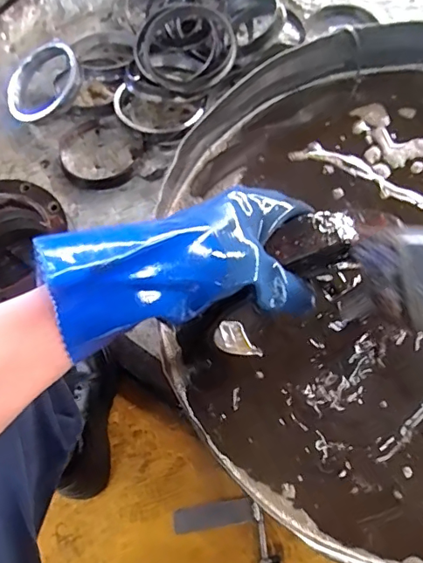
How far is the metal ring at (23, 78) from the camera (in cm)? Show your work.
Edge pixels: (44, 44), (44, 119)
Actual span: about 15.3 cm
Span in pixels = 119 - 44 = 75 px
Focal length: about 490 px
Distance = focal length * actual span / span in pixels = 490 * 15.3 / 75 = 100.0 cm
